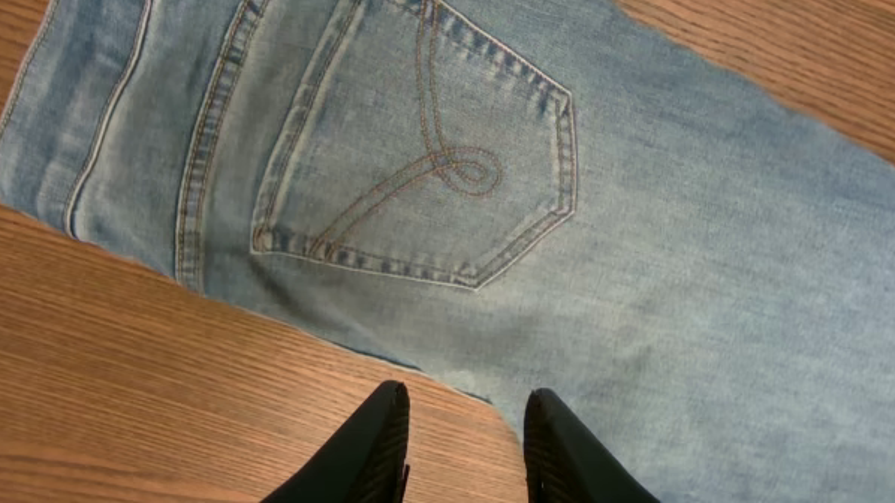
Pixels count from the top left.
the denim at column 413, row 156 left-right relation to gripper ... left
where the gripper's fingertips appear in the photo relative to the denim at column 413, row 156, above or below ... below
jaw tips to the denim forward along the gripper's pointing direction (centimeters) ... 17
